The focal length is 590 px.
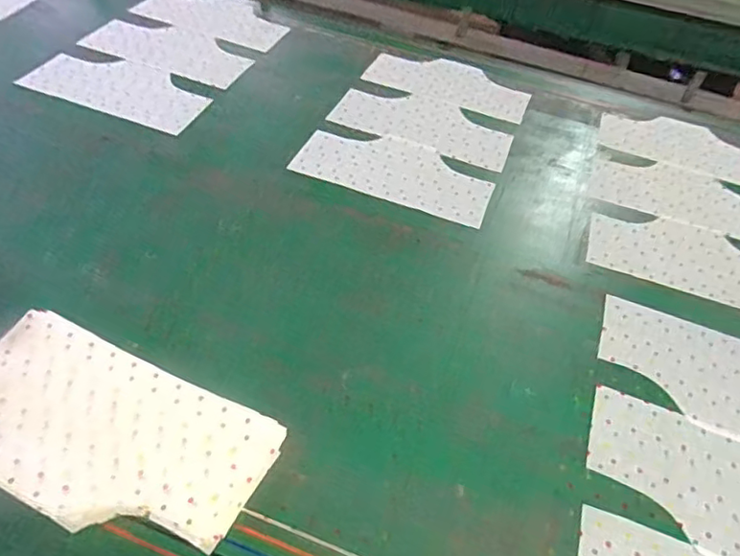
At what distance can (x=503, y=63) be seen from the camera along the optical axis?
4.342 feet

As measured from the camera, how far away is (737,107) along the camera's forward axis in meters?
1.292

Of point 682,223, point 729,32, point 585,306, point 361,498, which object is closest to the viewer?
point 361,498

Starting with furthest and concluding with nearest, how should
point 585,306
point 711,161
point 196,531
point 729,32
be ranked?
point 729,32
point 711,161
point 585,306
point 196,531

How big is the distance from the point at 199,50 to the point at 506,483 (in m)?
1.025

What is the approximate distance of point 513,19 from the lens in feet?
6.080

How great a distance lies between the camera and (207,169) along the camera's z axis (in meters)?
0.963

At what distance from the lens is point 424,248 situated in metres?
0.885

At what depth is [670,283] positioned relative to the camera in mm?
880

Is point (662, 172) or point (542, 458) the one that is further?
point (662, 172)

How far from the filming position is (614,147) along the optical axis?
1.123 metres

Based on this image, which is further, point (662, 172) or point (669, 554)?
point (662, 172)

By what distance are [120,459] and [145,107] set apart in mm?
695

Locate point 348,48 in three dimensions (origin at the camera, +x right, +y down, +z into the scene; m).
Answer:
(-0.047, -0.501, 1.286)

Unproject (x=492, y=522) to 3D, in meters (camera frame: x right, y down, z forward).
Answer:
(0.128, 0.256, 0.616)

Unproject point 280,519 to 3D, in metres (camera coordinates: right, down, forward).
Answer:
(-0.090, 0.242, 0.592)

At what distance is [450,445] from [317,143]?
0.590 meters

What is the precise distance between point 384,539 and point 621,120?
3.186ft

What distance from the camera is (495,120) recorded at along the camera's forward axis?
1139 mm

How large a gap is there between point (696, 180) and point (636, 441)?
601mm

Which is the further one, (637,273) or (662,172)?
(662,172)

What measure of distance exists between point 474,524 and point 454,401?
0.138m

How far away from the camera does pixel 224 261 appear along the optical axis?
32.53 inches
